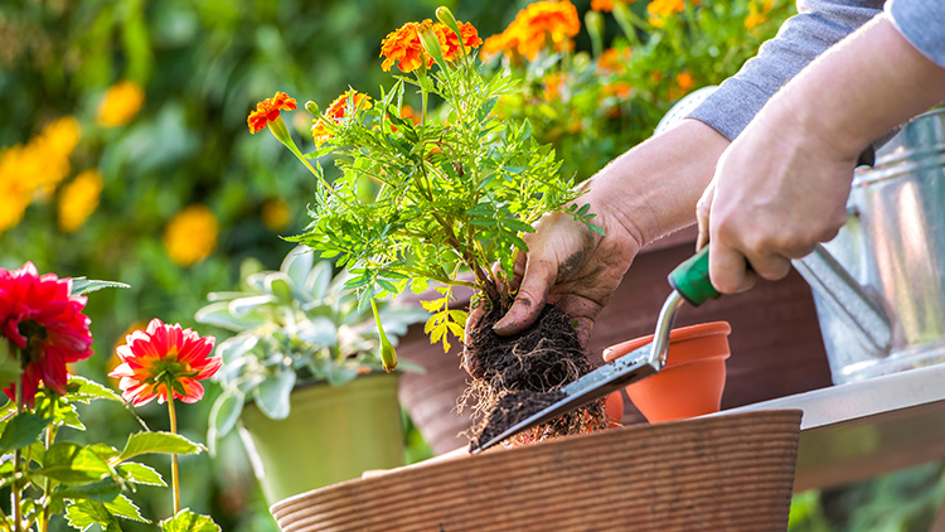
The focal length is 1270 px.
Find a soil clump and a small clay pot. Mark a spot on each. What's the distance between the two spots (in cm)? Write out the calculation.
Soil clump: pixel (527, 378), depth ≈ 95.2 cm
Small clay pot: pixel (682, 373), depth ≈ 98.3 cm
Offset across the image ≈ 12.2 cm
Depth offset = 98.3 − 95.2 = 3.1 cm
Total distance = √(offset across the image² + depth offset²) = √(12.2² + 3.1²) = 12.6 cm
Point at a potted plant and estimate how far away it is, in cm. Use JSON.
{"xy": [445, 203], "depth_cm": 91.6}
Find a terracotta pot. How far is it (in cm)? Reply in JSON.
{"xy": [581, 485], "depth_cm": 75.3}
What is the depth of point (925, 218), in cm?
110.0
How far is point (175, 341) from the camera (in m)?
0.965
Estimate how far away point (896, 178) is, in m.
1.114
